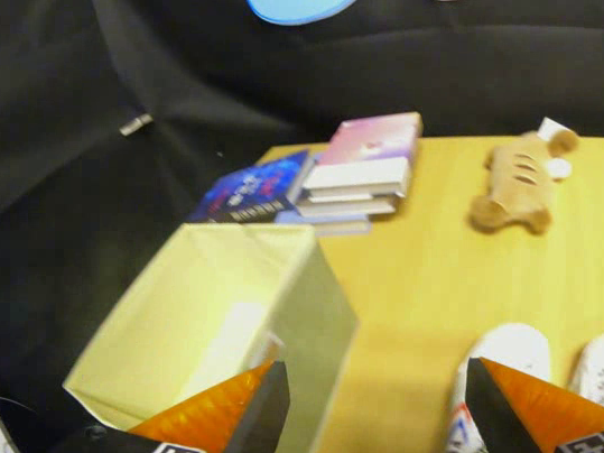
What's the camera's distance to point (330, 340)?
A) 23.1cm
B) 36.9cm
B)
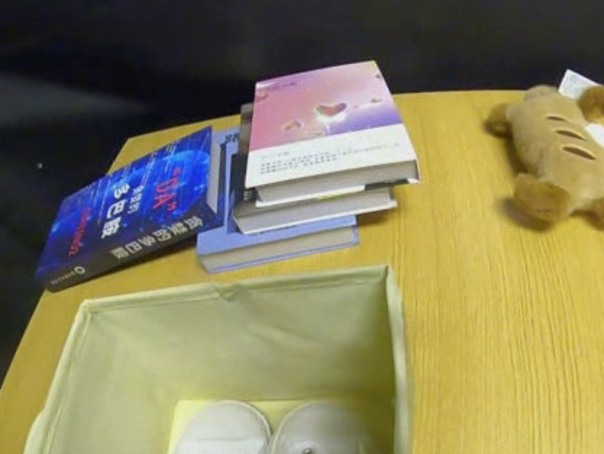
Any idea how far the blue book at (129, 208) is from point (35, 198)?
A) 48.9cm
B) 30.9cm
A)
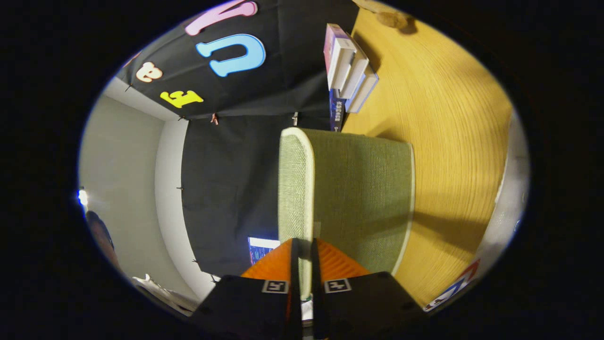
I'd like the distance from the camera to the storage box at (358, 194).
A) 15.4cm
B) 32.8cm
A)
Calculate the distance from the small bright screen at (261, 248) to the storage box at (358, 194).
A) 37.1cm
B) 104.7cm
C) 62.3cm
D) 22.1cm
B)
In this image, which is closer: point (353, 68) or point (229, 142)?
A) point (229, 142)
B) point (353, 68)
B)
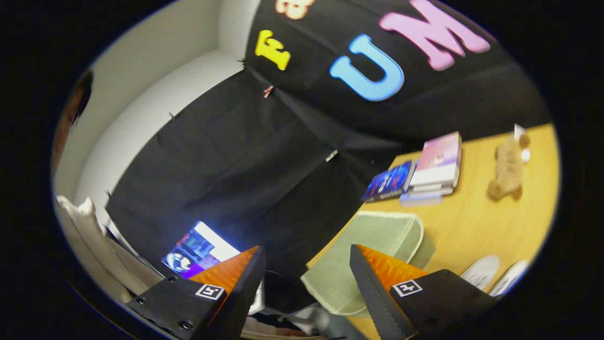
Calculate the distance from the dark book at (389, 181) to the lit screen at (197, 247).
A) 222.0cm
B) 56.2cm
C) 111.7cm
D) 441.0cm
C)
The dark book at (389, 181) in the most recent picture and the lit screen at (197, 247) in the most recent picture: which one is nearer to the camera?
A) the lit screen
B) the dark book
B)
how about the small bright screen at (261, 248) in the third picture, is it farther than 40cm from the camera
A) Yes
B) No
A)
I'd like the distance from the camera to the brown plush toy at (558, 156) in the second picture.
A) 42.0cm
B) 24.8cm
A)
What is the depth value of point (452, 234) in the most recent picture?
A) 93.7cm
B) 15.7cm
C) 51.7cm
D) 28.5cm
D)
